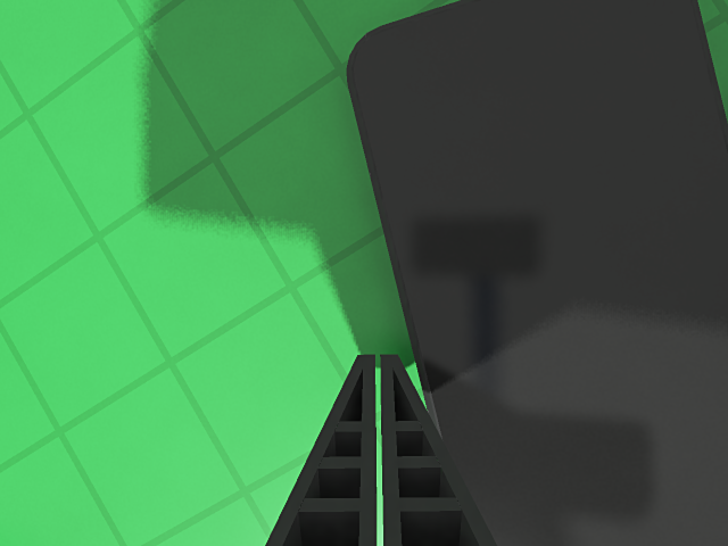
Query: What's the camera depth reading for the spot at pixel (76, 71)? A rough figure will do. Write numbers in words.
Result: six inches
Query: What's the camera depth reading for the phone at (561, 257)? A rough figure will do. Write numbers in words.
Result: five inches
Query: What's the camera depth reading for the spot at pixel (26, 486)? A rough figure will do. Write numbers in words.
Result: six inches
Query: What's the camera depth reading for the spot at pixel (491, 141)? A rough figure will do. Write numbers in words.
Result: five inches
